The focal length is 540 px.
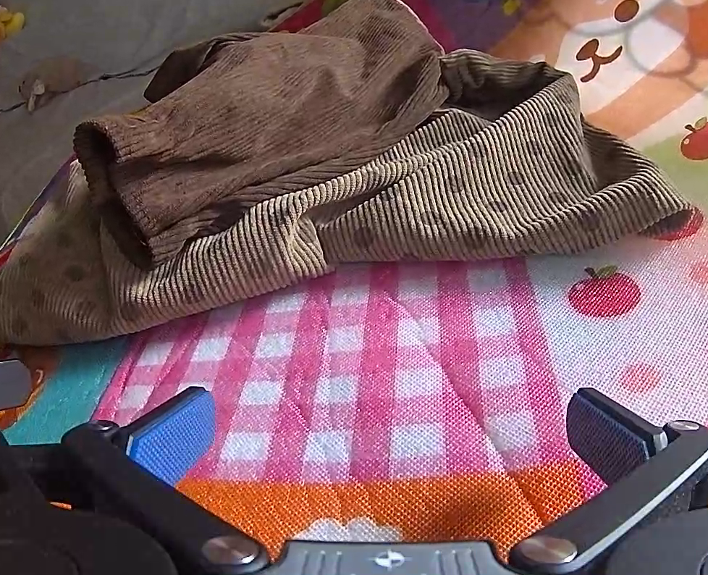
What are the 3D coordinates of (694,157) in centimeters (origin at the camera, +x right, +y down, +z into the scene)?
(18.1, -6.8, 24.0)

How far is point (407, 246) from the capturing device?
243mm

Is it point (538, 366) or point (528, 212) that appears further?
point (528, 212)

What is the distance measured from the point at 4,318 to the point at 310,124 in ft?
0.657

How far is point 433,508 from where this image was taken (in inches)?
6.04

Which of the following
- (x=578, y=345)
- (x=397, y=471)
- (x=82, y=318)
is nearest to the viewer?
(x=397, y=471)

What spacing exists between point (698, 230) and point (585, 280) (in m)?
0.064

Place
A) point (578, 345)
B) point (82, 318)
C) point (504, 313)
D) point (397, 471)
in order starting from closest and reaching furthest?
1. point (397, 471)
2. point (578, 345)
3. point (504, 313)
4. point (82, 318)

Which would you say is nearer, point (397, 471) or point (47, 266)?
point (397, 471)

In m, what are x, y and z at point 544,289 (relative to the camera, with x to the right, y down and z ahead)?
(0.080, 0.001, 0.218)

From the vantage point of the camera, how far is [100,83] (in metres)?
1.372

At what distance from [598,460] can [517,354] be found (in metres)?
0.089

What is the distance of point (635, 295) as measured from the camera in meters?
0.199

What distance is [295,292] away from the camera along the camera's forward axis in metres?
0.257

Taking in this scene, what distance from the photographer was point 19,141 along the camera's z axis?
1.137 metres

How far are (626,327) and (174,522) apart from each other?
17.9cm

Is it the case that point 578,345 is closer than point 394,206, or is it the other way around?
point 578,345

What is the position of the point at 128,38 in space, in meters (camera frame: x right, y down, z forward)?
(-0.686, -0.733, 1.391)

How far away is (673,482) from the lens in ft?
0.224

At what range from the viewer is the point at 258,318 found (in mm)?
247

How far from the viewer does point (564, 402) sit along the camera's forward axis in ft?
0.565

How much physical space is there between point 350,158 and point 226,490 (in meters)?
0.181

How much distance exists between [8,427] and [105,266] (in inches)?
3.77
